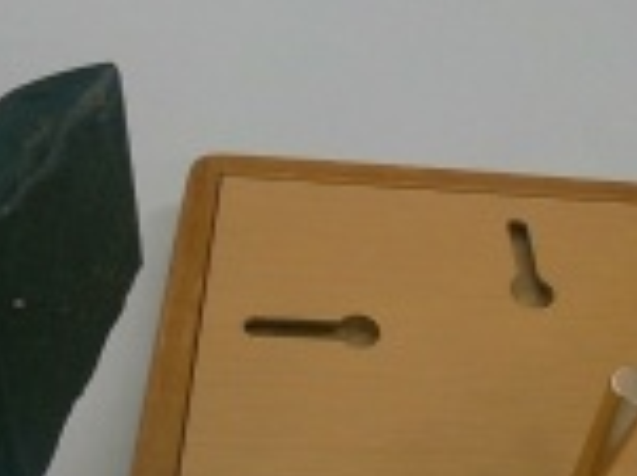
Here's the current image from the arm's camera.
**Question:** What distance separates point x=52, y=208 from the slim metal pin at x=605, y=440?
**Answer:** 11.5 cm.

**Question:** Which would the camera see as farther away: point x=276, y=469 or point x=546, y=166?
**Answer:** Point x=546, y=166.

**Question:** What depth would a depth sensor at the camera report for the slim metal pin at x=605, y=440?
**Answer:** 16.4 cm.

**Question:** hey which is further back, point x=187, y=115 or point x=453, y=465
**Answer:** Point x=187, y=115.

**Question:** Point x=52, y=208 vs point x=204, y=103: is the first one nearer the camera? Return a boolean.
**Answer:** True

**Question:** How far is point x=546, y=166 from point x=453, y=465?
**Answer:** 13.6 cm.

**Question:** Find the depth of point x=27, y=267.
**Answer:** 8.3 cm.

